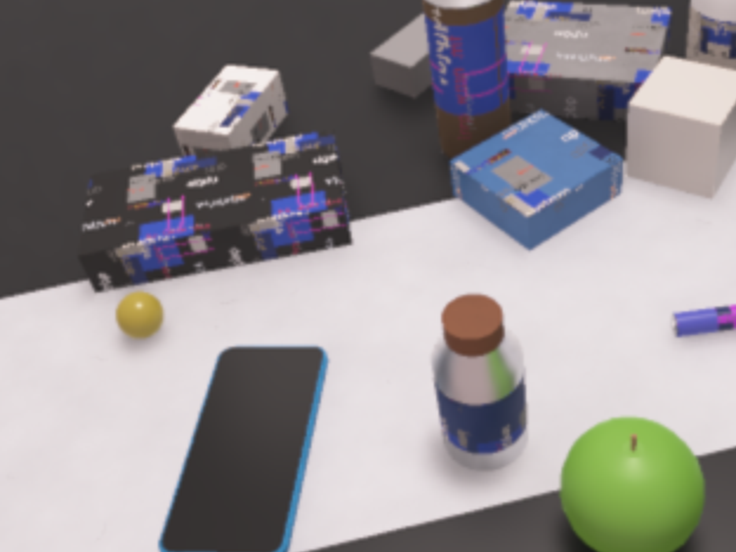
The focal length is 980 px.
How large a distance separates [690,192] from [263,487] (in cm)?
34.3

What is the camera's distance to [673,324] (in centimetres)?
55.9

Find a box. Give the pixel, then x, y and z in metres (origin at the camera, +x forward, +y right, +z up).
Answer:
[232,112], at (0.732, -0.100, 0.122)

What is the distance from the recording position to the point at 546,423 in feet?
1.76

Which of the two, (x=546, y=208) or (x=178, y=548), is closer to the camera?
(x=178, y=548)

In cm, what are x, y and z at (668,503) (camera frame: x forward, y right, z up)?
(43.1, 13.4, -10.1)

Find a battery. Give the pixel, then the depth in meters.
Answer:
(718, 319), 0.553 meters

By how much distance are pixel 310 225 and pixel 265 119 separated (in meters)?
0.15

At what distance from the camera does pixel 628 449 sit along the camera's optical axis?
0.44 meters

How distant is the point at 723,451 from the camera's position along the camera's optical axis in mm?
506

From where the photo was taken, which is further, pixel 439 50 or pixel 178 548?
pixel 439 50

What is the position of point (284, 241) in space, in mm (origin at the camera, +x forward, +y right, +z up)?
(655, -55, 23)

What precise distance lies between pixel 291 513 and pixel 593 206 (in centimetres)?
28.8

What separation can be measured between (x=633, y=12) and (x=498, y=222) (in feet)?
0.77

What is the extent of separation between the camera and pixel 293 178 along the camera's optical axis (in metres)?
0.67

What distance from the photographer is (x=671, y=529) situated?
43.4 centimetres

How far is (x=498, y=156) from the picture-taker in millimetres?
659

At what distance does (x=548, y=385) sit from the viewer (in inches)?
21.81

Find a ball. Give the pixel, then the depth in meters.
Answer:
(140, 314), 0.611 meters
